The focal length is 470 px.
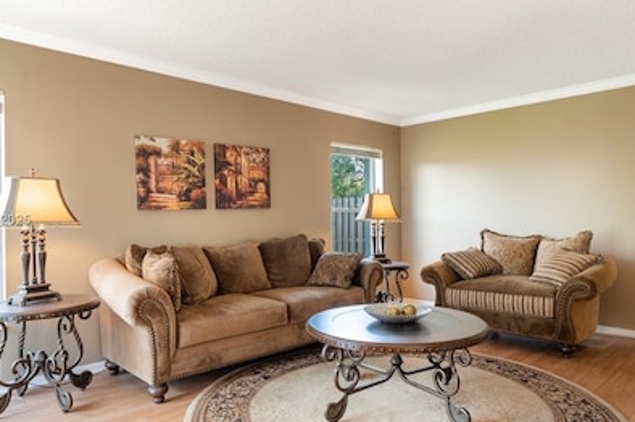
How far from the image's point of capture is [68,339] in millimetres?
3412

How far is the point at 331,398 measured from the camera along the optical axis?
286cm

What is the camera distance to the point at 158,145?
3.90 meters

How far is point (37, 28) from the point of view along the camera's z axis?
10.6ft

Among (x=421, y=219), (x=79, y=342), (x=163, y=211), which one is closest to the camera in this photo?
(x=79, y=342)

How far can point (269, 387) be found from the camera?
10.1ft

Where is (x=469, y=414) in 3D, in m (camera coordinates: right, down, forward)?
(0.83, 1.11, 2.51)

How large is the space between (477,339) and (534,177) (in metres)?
2.86

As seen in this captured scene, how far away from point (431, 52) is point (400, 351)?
7.48 ft

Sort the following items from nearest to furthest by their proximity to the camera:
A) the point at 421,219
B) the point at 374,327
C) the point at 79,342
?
the point at 374,327 → the point at 79,342 → the point at 421,219

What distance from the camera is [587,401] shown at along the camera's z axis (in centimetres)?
270

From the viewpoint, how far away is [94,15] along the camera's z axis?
301 centimetres

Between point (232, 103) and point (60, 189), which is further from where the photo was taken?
point (232, 103)

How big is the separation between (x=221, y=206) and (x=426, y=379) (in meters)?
2.28

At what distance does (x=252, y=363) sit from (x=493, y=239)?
8.80 feet

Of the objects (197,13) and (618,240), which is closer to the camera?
(197,13)

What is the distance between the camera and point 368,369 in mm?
3249

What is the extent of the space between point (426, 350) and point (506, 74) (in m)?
2.82

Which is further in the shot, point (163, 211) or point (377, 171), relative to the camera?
point (377, 171)

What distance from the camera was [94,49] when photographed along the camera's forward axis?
355cm

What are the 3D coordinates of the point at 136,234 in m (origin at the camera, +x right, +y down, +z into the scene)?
(-1.40, 0.19, 3.77)

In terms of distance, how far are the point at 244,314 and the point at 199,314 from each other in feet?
1.02

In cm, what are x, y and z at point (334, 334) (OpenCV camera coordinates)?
(10, 67, 255)
